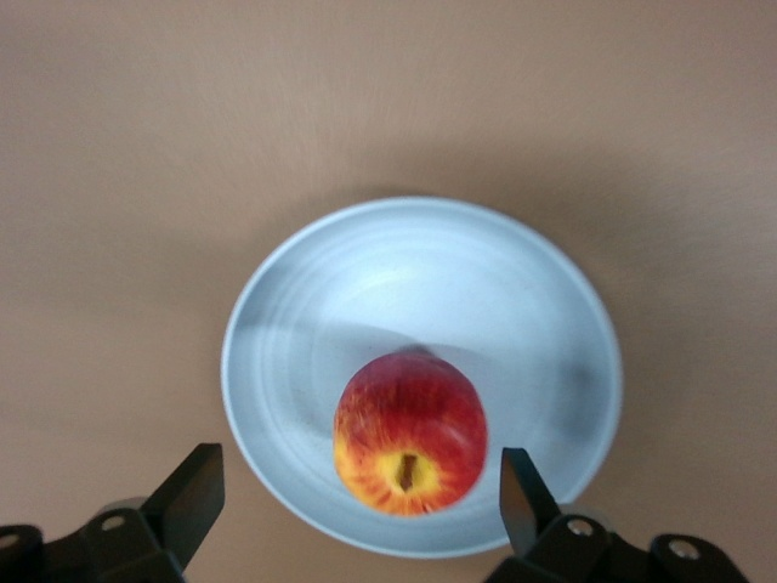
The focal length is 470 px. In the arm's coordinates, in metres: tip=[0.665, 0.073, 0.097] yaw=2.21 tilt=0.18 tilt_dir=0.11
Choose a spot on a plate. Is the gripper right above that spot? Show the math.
Plate: pixel (446, 276)
Going straight down, the gripper lands at: (375, 425)
Offset right in the image ≈ 0.030 m
Offset up in the image ≈ 0.052 m
Image right, in the arm's axes = (cos(yaw), sin(yaw)) = (cos(2.21), sin(2.21)) = (-0.597, 0.803)
Image up, in the arm's axes = (-sin(yaw), cos(yaw)) = (-0.803, -0.597)
Move = offset right * image right + offset up * image up = 0.030 * (-0.597, 0.803) + 0.052 * (-0.803, -0.597) = (-0.060, -0.007) m
Target = tip + move = (0.665, 0.073) + (-0.060, -0.007) = (0.605, 0.066) m
Length of the move = sqrt((-0.060)^2 + (-0.007)^2) = 0.060 m
Lined up (within 0.02 m)? 0.060 >= 0.02, so no
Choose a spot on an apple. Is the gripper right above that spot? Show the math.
Apple: pixel (410, 431)
Going straight down, the gripper lands at: (375, 425)
Offset right in the image ≈ 0.015 m
Offset up in the image ≈ -0.003 m
Image right, in the arm's axes = (cos(yaw), sin(yaw)) = (cos(2.21), sin(2.21)) = (-0.597, 0.803)
Image up, in the arm's axes = (-sin(yaw), cos(yaw)) = (-0.803, -0.597)
Move = offset right * image right + offset up * image up = 0.015 * (-0.597, 0.803) + (-0.003) * (-0.803, -0.597) = (-0.007, 0.014) m
Target = tip + move = (0.665, 0.073) + (-0.007, 0.014) = (0.658, 0.087) m
Length of the move = sqrt((-0.007)^2 + 0.014^2) = 0.016 m
Lined up (within 0.02 m)? 0.016 < 0.02, so yes
